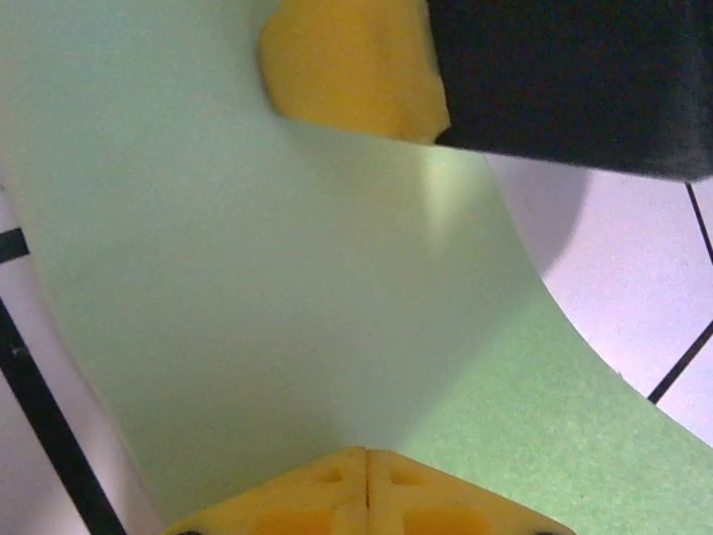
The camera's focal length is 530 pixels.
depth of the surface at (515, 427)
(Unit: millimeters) ~117 mm
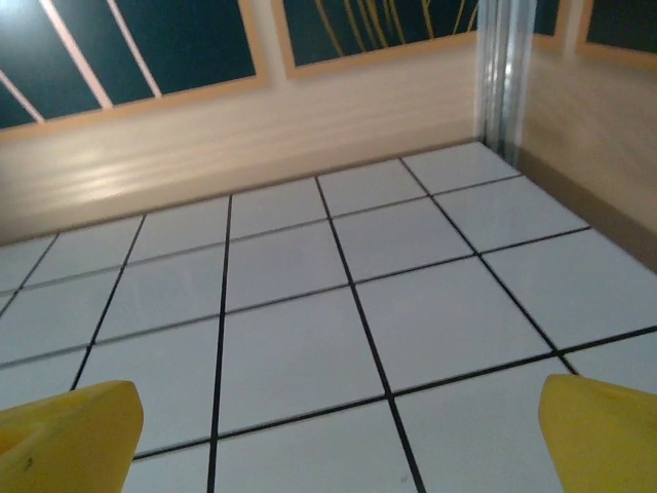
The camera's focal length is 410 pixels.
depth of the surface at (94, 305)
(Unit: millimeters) ~338 mm
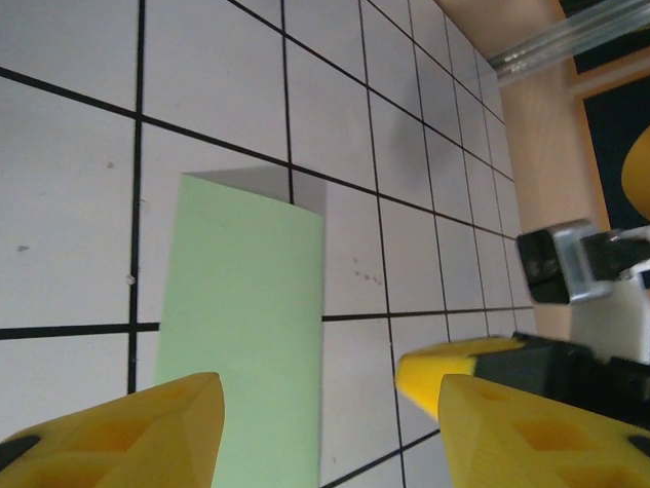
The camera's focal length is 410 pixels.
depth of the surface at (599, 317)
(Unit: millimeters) ~202 mm
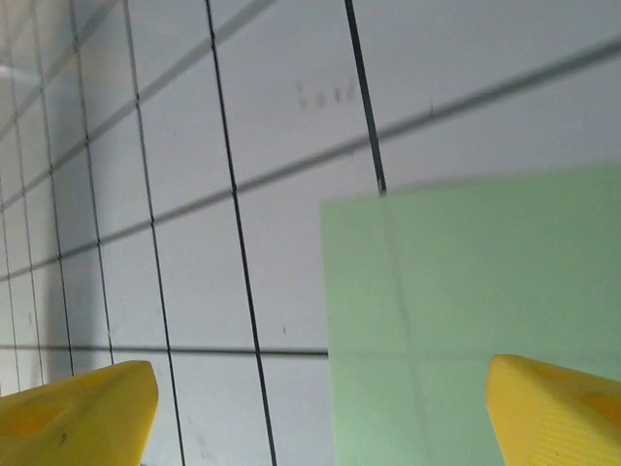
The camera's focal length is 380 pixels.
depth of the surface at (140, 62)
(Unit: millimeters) ~303 mm
